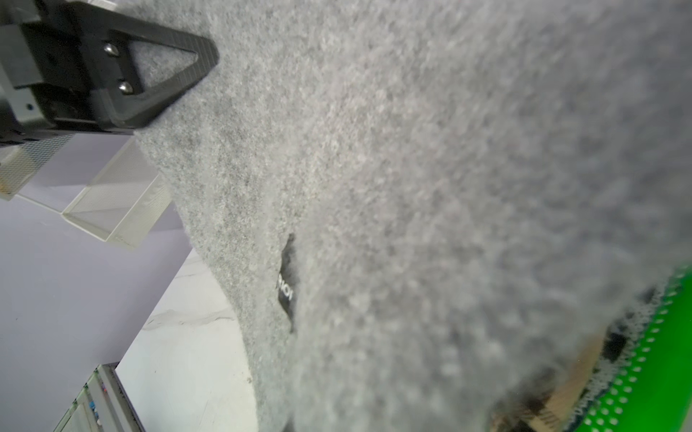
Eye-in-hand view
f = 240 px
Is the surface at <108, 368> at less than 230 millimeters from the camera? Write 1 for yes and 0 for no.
0

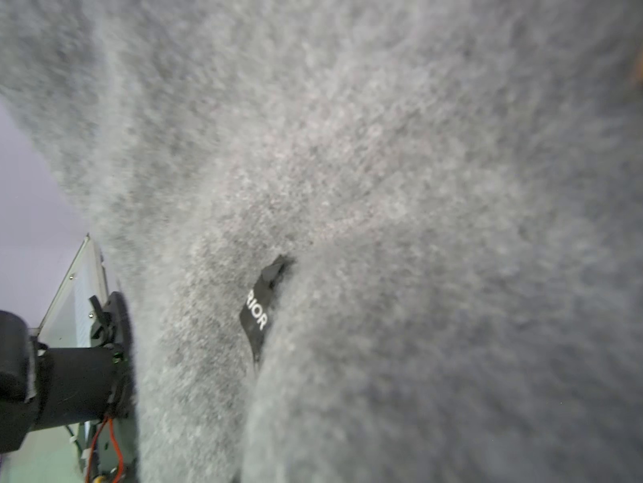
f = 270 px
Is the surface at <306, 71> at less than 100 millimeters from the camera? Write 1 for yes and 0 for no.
1

